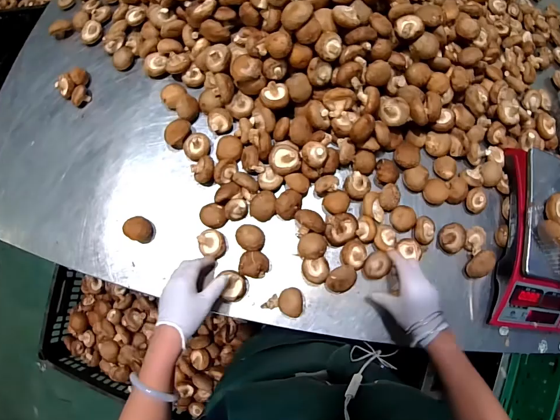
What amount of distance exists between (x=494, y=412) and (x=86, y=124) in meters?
0.810

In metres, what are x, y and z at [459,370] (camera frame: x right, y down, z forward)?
(0.232, 0.213, 0.390)

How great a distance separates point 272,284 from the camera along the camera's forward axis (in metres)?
0.545

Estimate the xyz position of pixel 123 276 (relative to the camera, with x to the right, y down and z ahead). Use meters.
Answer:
(-0.261, 0.111, 0.549)

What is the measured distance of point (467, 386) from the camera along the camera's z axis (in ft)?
1.218

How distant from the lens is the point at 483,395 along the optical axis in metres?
0.357

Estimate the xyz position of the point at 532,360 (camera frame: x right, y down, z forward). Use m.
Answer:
(0.639, 0.394, 0.689)

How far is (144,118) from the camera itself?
604 mm

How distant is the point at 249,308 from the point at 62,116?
0.519 metres

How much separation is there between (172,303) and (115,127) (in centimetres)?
35.3

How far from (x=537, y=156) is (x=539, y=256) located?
17.4cm

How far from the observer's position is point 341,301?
0.542 m

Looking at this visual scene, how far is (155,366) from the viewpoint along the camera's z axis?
0.398 meters

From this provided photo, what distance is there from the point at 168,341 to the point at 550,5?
1270 mm

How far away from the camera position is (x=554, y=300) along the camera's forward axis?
0.486 m

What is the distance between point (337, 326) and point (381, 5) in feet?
1.806

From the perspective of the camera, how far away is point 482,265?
0.514 metres

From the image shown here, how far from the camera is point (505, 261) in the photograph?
0.526 m
